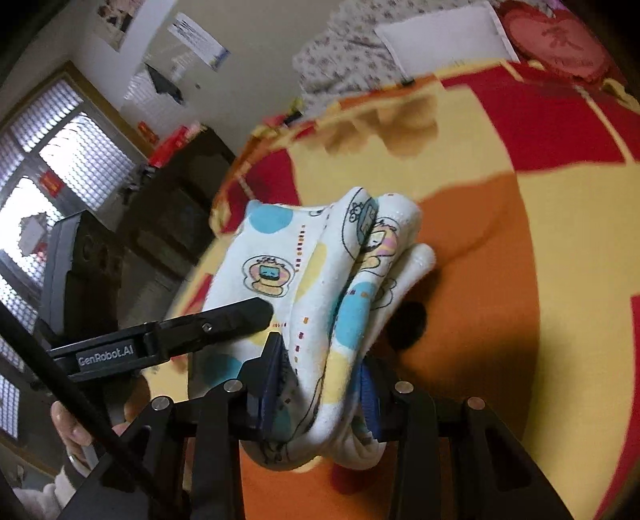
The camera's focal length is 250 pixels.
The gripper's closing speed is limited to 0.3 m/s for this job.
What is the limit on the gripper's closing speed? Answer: 0.3 m/s
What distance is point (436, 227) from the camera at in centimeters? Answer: 16.1 cm
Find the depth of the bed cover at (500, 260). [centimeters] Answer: 12.0 cm
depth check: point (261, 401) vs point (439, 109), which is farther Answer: point (439, 109)
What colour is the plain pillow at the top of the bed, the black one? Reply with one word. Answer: White
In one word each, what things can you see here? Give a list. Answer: Gripper, cloth, bed, blanket, pillow, window, wall, hand, cable
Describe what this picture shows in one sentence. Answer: A black gripper holds a folded white cloth with cartoon prints and blue and yellow spots above a bed with a red, orange and yellow cover, in a room with a window on the left.
